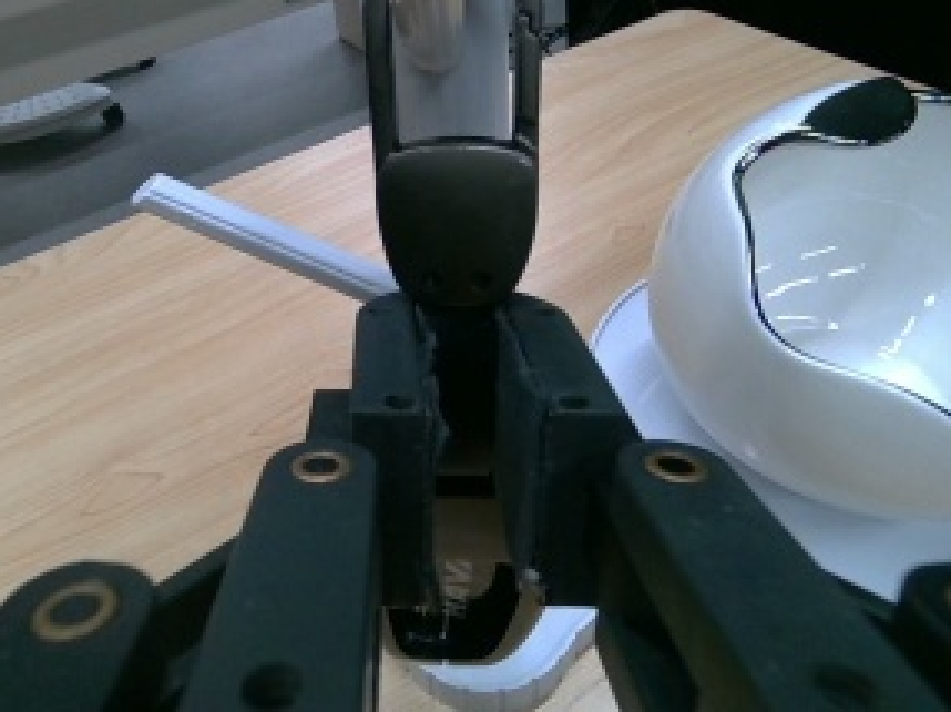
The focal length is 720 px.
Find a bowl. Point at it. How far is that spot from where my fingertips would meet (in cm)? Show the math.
Where the fingertips would meet: pixel (444, 361), depth ≈ 11.4 cm
Bowl: pixel (869, 291), depth ≈ 25.7 cm
Forward = object depth - fingertip depth = 25.7 - 11.4 = 14.3 cm
Right of the fingertips ≈ 16.5 cm
Down from the fingertips ≈ -1.5 cm
Distance = sqrt(forward^2 + right^2 + down^2) = sqrt(14.3^2 + 16.5^2 + (-1.5)^2) = 21.9 cm
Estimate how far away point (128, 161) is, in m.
1.701
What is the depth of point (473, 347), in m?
0.108
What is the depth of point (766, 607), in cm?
5.4
